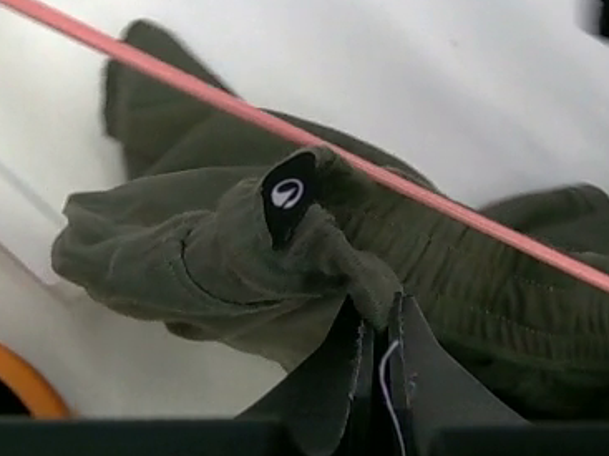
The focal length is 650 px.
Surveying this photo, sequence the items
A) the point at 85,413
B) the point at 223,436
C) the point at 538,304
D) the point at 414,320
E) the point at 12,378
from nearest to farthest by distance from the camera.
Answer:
the point at 223,436, the point at 414,320, the point at 538,304, the point at 12,378, the point at 85,413

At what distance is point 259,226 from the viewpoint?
0.455 feet

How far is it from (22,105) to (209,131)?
0.444 ft

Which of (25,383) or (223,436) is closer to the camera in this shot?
(223,436)

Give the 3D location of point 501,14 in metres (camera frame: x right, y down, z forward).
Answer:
(0.160, -0.174, 0.508)

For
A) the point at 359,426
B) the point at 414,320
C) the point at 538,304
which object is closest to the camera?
the point at 359,426

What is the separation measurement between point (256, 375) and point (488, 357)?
0.766 ft

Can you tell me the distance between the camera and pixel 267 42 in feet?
1.56

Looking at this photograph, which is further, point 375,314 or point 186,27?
point 186,27

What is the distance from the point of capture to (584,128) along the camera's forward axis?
48.7cm

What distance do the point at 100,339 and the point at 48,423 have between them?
390 mm

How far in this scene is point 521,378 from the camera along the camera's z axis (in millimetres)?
198

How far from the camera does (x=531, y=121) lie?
483 mm

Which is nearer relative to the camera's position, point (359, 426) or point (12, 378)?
point (359, 426)

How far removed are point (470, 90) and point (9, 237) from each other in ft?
1.08

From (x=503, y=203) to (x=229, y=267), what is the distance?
1.133ft

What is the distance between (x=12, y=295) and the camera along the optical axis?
0.41 m

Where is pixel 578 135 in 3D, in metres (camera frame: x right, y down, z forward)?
(0.215, -0.073, 0.484)

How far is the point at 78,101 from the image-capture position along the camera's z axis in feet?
1.47

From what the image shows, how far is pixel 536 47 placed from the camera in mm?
503

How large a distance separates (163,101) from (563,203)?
274mm

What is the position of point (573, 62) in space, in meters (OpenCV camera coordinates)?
(0.219, -0.136, 0.503)

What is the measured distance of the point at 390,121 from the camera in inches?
18.49
